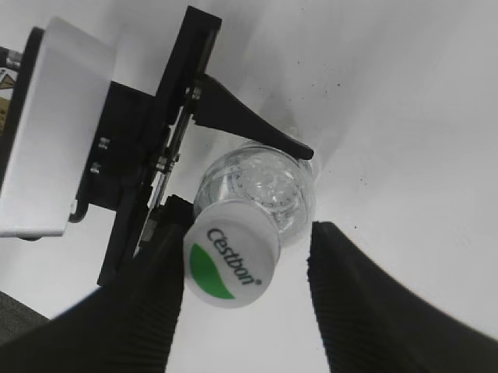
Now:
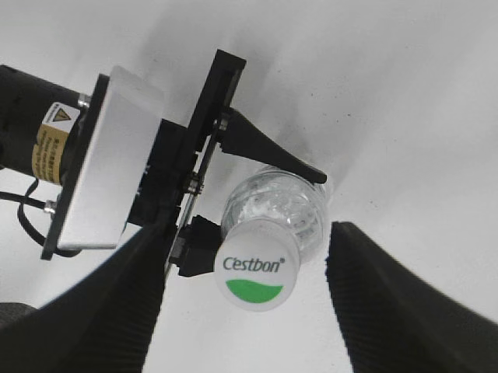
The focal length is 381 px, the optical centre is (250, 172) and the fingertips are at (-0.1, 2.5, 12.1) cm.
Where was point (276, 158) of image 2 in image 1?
[257, 132]
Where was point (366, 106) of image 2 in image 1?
[356, 76]
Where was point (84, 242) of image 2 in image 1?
[23, 228]
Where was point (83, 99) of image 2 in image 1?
[13, 58]
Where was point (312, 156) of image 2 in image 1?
[298, 130]
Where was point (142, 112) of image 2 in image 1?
[85, 73]
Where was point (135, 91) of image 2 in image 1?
[77, 47]
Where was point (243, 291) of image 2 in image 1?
[212, 285]
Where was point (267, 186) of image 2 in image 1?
[247, 162]
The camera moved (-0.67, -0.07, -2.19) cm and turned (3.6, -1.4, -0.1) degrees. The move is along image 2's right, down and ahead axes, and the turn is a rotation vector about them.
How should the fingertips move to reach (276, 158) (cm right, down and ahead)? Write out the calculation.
Same point in image 1: (257, 132)
Lens distortion: small
Corrected for the turn = (257, 132) rotated by (-3.6, 1.4, 0.1) degrees = (266, 156)
Shift in x = 266 - 276 = -10 px
Pixels from centre = 266 - 250 = 16 px
Depth = (focal length · move right - pixels from centre · move ahead) / shift = (381 · (-0.67) - 16 · (-2.19)) / (-10) = (-255.27 - (-35.04)) / (-10) = -220.23 / (-10) = 22.0 cm
Right of the camera = (x - centre x) · depth / focal length = (276 - 250) · 22.0 / 381 = 1.5 cm
Down from the camera = (y - centre y) · depth / focal length = (158 - 172) · 22.0 / 381 = -0.8 cm
Offset = (right, down, depth) - fingertips = (1.5, -0.8, 22.0) - (-0.1, 2.5, 12.1) = (1.6, -3.3, 9.9) cm
Is that point where the fingertips would close? no
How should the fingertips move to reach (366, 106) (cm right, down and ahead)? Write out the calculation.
Same point in image 1: (356, 76)
Lens distortion: small
Corrected for the turn = (356, 76) rotated by (-3.6, 1.4, 0.1) degrees = (365, 101)
Shift in y = 101 - 106 = -5 px, too small to triangulate
Estimated depth ≈ 28.8 cm
Right of the camera = (x - centre x) · depth / focal length = (366 - 250) · 28.8 / 381 = 8.8 cm
Down from the camera = (y - centre y) · depth / focal length = (106 - 172) · 28.8 / 381 = -5.0 cm
Offset = (right, down, depth) - fingertips = (8.8, -5.0, 28.8) - (-0.1, 2.5, 12.1) = (8.9, -7.5, 16.7) cm
Is that point where the fingertips would close? no
